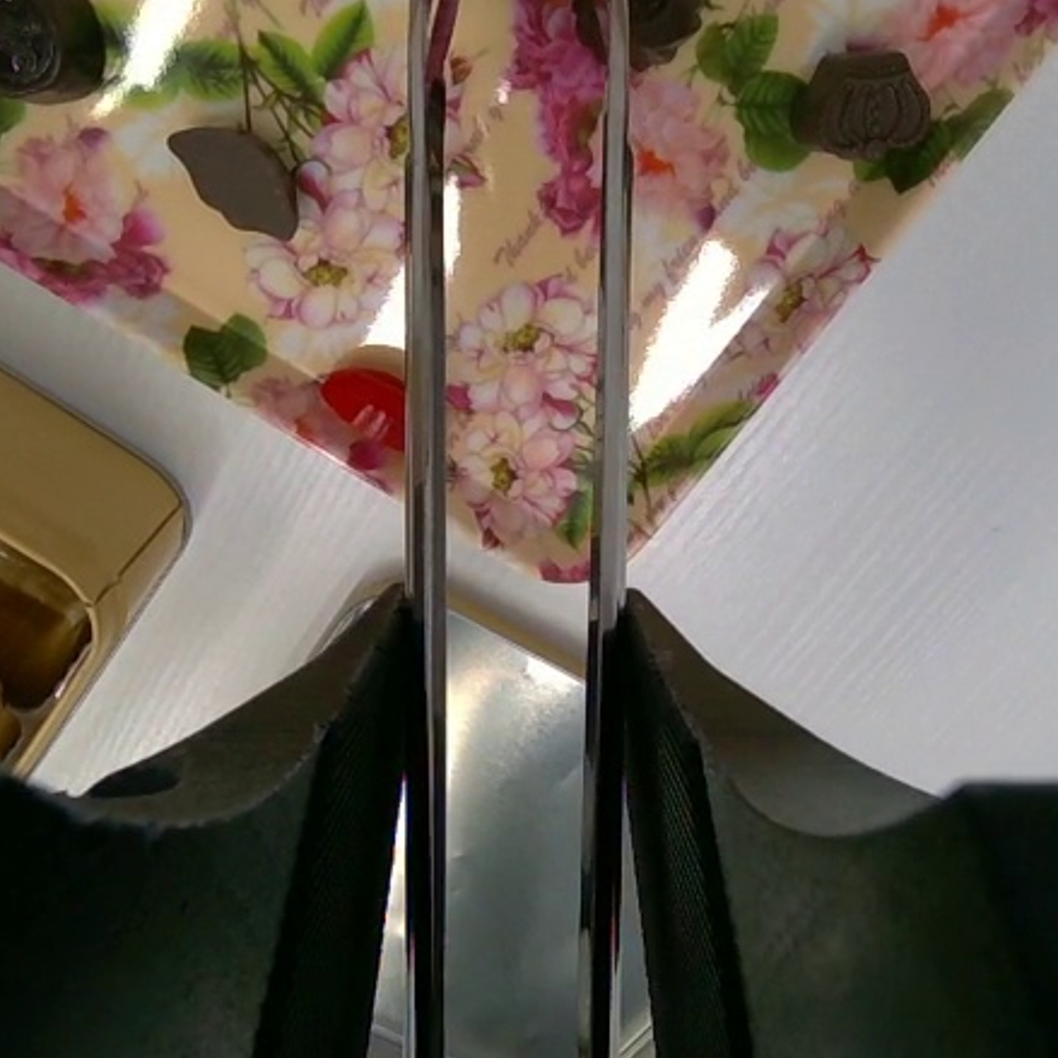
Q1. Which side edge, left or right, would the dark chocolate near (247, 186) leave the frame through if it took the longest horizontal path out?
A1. right

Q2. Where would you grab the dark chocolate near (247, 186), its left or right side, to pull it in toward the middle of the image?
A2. right

